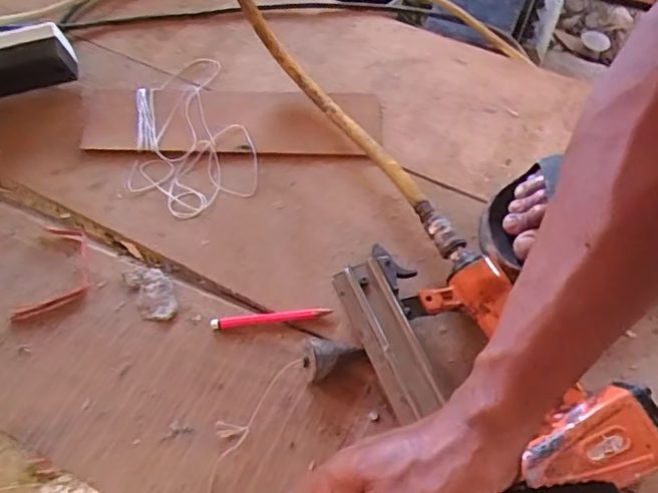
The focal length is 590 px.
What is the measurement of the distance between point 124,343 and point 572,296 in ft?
1.195

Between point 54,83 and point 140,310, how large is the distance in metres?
0.286

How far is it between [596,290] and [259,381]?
0.921 feet

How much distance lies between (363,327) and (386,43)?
373 millimetres

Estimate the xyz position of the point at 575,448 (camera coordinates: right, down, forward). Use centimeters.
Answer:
(16.8, 13.8, 39.9)

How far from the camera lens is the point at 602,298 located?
0.966 ft

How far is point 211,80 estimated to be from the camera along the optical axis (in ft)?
2.101

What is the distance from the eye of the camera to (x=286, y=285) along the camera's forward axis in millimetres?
522

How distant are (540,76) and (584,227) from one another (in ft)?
1.321

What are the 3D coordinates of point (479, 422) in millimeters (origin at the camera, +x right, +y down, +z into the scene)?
(79, 92, 306)

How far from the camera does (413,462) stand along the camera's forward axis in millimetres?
305

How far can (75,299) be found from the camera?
0.517m

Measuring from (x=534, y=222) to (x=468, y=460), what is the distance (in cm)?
26.6

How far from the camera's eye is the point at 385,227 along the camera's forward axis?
0.544 m

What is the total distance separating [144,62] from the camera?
66.0cm

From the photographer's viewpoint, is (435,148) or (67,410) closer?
(67,410)

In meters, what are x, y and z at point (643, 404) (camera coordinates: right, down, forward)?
(0.221, 0.111, 0.412)

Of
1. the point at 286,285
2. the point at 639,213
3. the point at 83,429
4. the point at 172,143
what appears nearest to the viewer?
the point at 639,213

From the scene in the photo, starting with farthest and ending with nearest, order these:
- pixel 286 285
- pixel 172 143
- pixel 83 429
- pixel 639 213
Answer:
pixel 172 143
pixel 286 285
pixel 83 429
pixel 639 213

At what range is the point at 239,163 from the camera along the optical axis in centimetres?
58.4

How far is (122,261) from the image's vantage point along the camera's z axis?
1.772 ft

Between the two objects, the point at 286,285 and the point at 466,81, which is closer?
the point at 286,285
